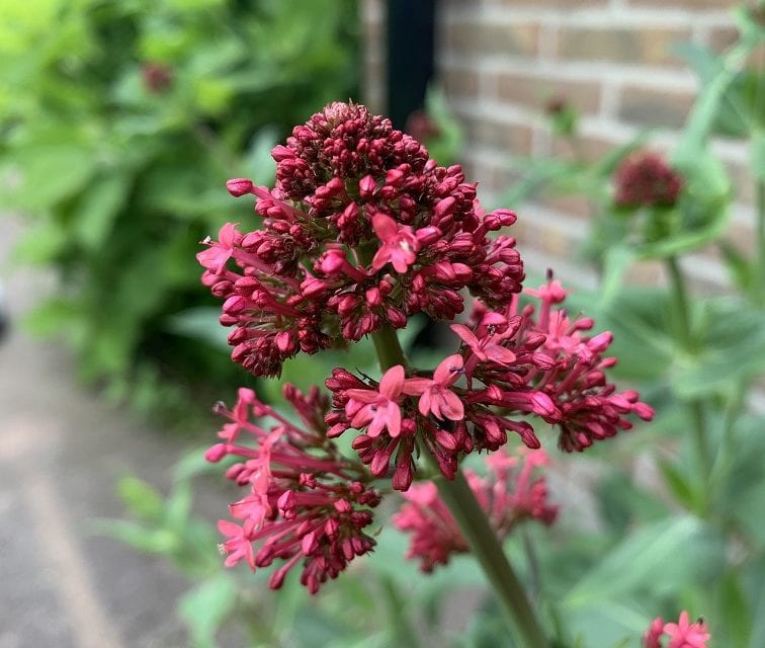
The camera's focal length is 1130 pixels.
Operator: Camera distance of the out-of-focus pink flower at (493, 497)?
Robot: Somewhere near 9.7 inches.
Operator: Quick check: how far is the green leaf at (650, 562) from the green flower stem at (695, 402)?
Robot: Best guess: 1.7 inches.
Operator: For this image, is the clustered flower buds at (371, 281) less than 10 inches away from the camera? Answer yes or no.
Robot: yes
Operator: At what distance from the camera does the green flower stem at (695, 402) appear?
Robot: About 11.2 inches from the camera.
